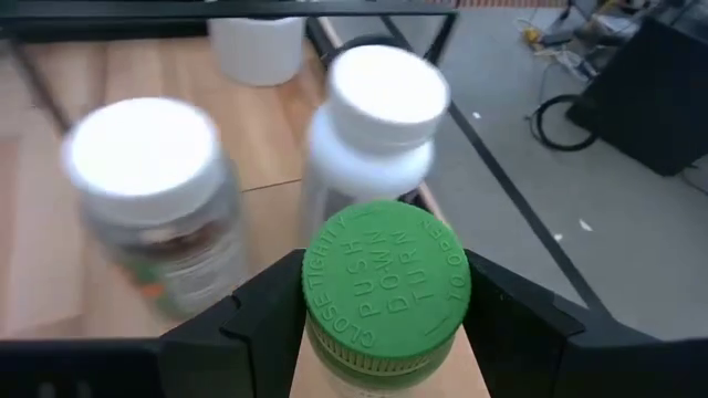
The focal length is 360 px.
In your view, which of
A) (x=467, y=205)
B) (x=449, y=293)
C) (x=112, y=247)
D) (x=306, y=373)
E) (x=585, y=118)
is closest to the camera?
(x=449, y=293)

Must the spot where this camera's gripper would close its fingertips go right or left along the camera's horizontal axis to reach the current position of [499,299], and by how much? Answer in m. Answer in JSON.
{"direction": "right", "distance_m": 0.022}

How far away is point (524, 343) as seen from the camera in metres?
0.070

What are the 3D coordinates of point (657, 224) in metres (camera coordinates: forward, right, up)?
(1.552, 1.339, -0.103)

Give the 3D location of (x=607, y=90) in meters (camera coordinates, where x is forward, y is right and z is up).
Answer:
(1.567, 1.131, 0.494)

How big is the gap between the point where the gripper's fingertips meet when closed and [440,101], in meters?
0.081

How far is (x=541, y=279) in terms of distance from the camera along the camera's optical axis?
128.0 centimetres

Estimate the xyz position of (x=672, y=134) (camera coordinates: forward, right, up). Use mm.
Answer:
(1527, 1379, 290)

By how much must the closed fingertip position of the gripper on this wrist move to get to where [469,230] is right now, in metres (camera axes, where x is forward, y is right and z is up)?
(1.231, 0.429, -0.090)

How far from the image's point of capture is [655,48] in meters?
1.385

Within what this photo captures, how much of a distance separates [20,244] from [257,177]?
0.179m

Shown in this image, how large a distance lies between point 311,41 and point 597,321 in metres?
0.463

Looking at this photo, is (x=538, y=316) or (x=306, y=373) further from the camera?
(x=306, y=373)

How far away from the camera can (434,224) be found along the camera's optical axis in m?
0.095

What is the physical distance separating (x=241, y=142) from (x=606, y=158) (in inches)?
76.83

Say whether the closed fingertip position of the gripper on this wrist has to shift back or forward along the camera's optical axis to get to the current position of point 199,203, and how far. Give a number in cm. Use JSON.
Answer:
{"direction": "forward", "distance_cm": 2.6}

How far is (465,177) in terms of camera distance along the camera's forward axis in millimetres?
1488

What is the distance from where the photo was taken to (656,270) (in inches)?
55.48

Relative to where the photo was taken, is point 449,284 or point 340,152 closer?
point 449,284

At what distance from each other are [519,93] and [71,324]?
6.955 ft

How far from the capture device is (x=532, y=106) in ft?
6.158

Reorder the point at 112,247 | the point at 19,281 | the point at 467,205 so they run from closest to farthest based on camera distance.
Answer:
the point at 112,247 < the point at 19,281 < the point at 467,205

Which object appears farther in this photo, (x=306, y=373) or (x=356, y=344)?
(x=306, y=373)

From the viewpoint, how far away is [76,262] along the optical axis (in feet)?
0.847

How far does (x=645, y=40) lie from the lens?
1.389m

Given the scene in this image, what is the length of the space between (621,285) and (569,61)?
1.473 m

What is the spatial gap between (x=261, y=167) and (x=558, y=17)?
288.5 centimetres
